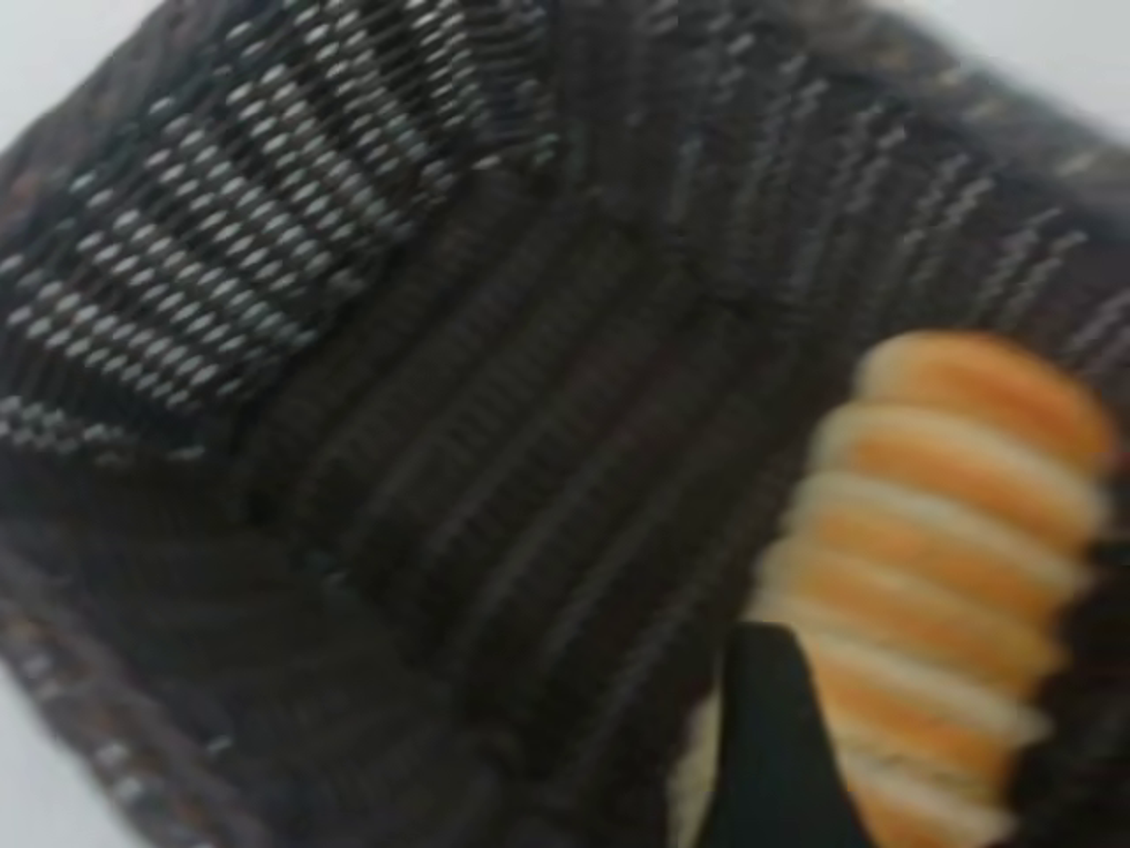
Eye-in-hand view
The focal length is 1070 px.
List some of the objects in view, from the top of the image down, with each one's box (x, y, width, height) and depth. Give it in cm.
- dark brown wicker basket: [0, 0, 1130, 848]; 29.9 cm
- orange bread roll: [856, 330, 260, 145]; 22.4 cm
- orange bread roll: [812, 403, 295, 150]; 21.5 cm
- orange bread roll: [786, 472, 302, 160]; 21.2 cm
- orange bread roll: [763, 537, 302, 161]; 21.0 cm
- orange bread roll: [757, 597, 286, 202]; 20.7 cm
- orange bread roll: [839, 751, 173, 97]; 20.4 cm

